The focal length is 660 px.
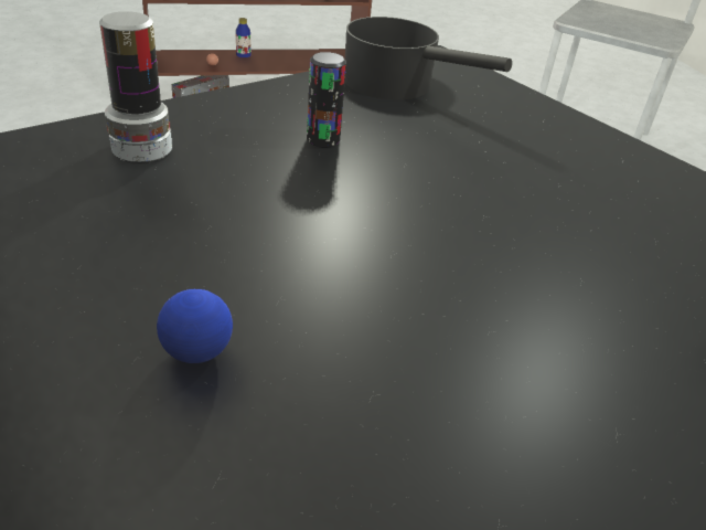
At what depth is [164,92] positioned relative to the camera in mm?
2682

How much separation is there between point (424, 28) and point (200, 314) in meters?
0.851

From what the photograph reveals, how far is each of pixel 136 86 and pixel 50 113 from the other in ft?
5.981

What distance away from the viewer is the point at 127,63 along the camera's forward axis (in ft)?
2.787

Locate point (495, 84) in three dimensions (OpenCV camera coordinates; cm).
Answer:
(28.0, -35.4, 128.8)

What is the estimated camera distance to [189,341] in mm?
601

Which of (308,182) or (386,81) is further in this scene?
(386,81)

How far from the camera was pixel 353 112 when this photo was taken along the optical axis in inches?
44.61

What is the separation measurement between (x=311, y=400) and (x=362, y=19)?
859 mm

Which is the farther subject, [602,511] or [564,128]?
[564,128]

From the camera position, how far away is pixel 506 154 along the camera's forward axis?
105.7 cm

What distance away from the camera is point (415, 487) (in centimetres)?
55.5

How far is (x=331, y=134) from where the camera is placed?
100.5 centimetres

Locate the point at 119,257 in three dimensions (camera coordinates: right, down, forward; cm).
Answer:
(-27.2, -0.8, 76.5)

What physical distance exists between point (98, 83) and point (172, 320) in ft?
7.891

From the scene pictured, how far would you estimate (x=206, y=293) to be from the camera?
627 mm

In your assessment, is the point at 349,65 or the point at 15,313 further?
the point at 349,65
